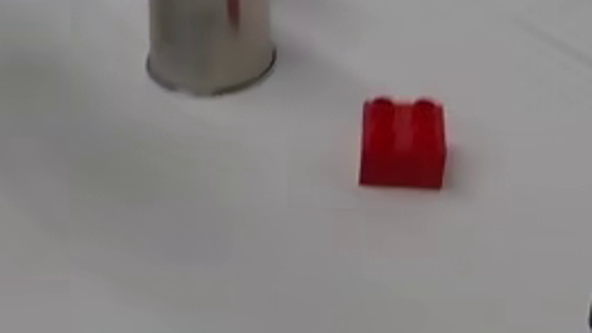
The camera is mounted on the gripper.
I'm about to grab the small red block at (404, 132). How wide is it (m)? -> I'd say 0.029 metres.
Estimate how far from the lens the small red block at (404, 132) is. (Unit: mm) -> It's about 326 millimetres away.
